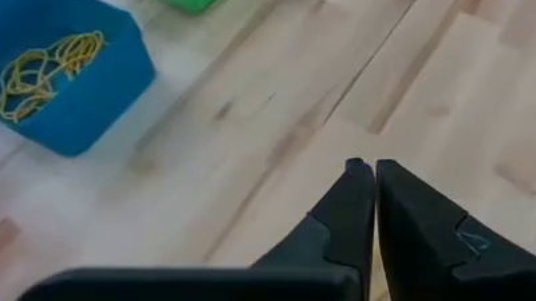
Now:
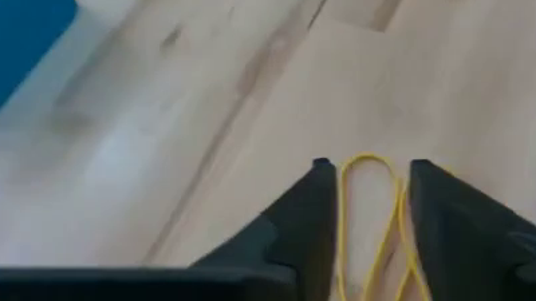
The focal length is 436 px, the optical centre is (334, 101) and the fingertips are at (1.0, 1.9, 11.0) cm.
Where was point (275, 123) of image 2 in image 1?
[291, 193]
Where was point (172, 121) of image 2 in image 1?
[218, 176]
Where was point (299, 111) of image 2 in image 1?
[309, 187]
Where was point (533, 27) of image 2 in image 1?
[483, 149]
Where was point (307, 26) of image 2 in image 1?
[323, 120]
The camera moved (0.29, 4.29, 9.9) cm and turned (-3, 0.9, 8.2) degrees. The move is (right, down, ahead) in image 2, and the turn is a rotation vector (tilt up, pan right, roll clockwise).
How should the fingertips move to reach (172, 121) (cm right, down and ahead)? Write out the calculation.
In image 1: (218, 176)
Lens distortion: small
Corrected for the turn = (218, 176) rotated by (3, -0.9, -8.2) degrees = (222, 169)
Shift in x = 222 - 172 = 50 px
Pixels from centre = 222 - 334 = -112 px
Depth = (focal length * move right - pixels from centre * move ahead) / shift = (436 * 0.29 - (-112) * 9.9) / 50 = (126.44 - (-1108.8)) / 50 = 1235.24 / 50 = 24.7 cm
Right of the camera = (x - centre x) * depth / focal length = (172 - 334) * 24.7 / 436 = -9.2 cm
Down from the camera = (y - centre y) * depth / focal length = (121 - 101) * 24.7 / 436 = 1.1 cm
Offset = (right, down, depth) - fingertips = (-9.2, 1.1, 24.7) - (1.0, 1.9, 11.0) = (-10.2, -0.8, 13.7) cm
Between the fingers? no
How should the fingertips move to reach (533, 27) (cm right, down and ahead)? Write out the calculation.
In image 1: (483, 149)
Lens distortion: small
Corrected for the turn = (483, 149) rotated by (3, -0.9, -8.2) degrees = (479, 105)
Shift in y = 105 - 27 = 78 px
Pixels from centre = 105 - 101 = 4 px
Depth = (focal length * move down - pixels from centre * move ahead) / shift = (436 * 4.29 - 4 * 9.9) / 78 = (1870.44 - 39.6) / 78 = 1830.84 / 78 = 23.5 cm
Right of the camera = (x - centre x) * depth / focal length = (533 - 334) * 23.5 / 436 = 10.7 cm
Down from the camera = (y - centre y) * depth / focal length = (27 - 101) * 23.5 / 436 = -4.0 cm
Offset = (right, down, depth) - fingertips = (10.7, -4.0, 23.5) - (1.0, 1.9, 11.0) = (9.7, -5.9, 12.5) cm
Between the fingers? no
